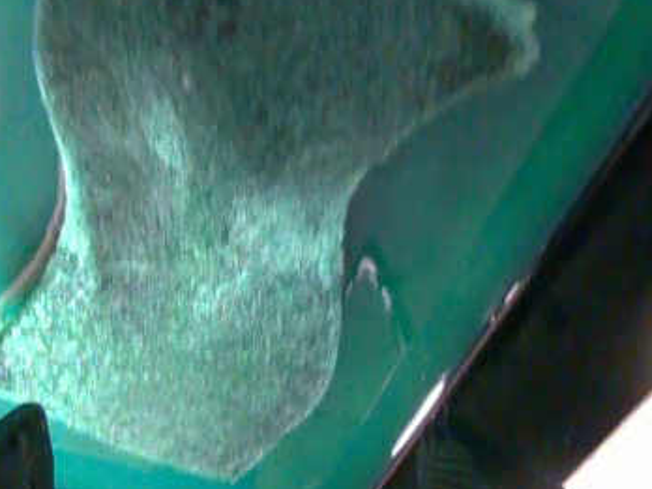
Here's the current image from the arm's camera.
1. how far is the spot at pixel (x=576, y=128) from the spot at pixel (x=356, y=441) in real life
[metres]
0.101 metres
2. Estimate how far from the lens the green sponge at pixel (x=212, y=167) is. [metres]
0.096 metres
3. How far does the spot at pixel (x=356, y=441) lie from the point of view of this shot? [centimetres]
17.7 centimetres
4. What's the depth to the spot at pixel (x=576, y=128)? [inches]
5.2 inches
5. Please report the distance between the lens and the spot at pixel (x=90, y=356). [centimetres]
11.6 centimetres
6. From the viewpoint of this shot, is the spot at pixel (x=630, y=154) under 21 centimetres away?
yes
